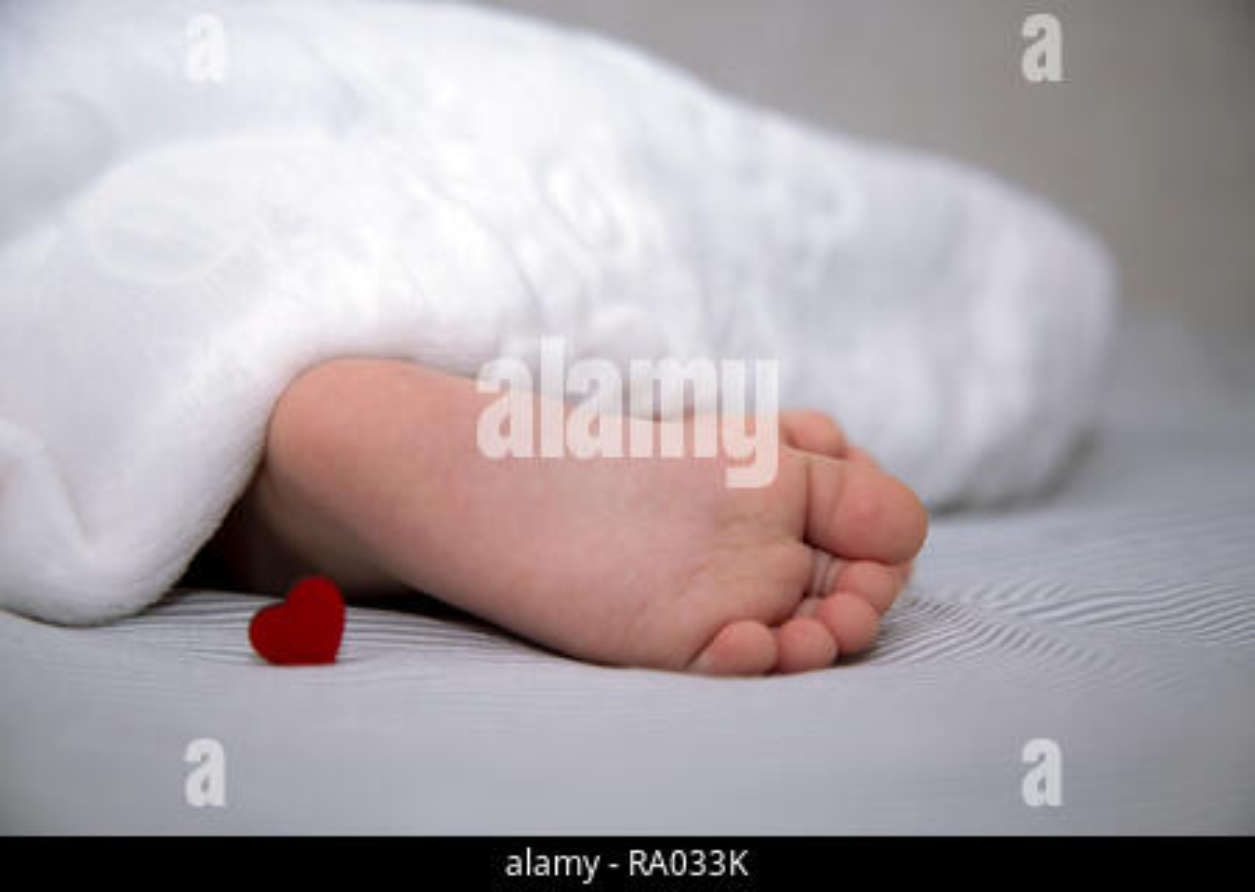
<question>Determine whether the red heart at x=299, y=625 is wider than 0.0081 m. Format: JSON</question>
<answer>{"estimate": true}</answer>
